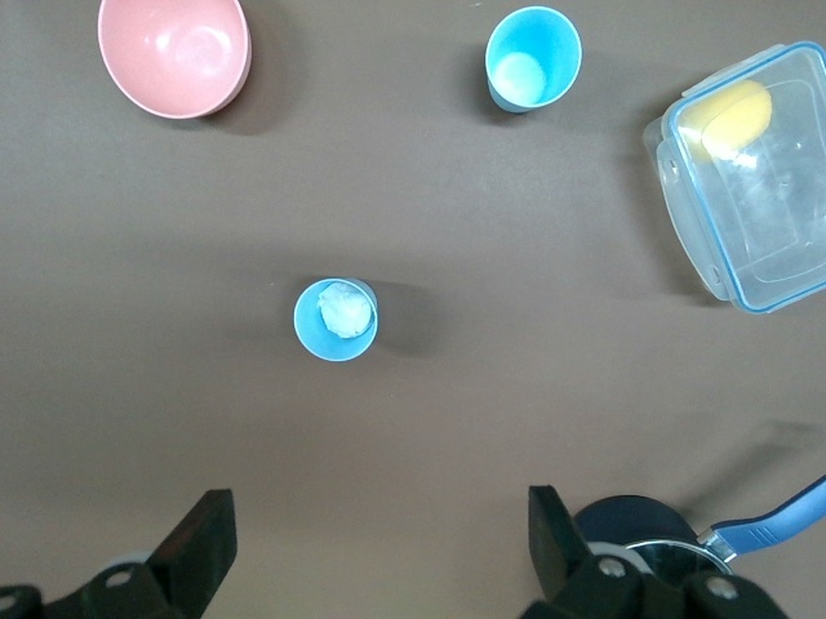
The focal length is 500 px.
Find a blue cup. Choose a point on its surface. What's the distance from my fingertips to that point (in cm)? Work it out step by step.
Where the fingertips would meet: at (383, 493), depth ≈ 16.4 cm
Blue cup: at (534, 48), depth ≈ 45.7 cm
Forward = object depth - fingertip depth = 45.7 - 16.4 = 29.3 cm
Right of the fingertips ≈ 12.0 cm
Down from the fingertips ≈ -30.2 cm
Distance = √(forward² + right² + down²) = √(29.3² + 12.0² + (-30.2)²) = 43.8 cm
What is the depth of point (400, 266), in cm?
52.0
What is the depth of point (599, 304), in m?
0.517
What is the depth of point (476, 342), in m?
0.532
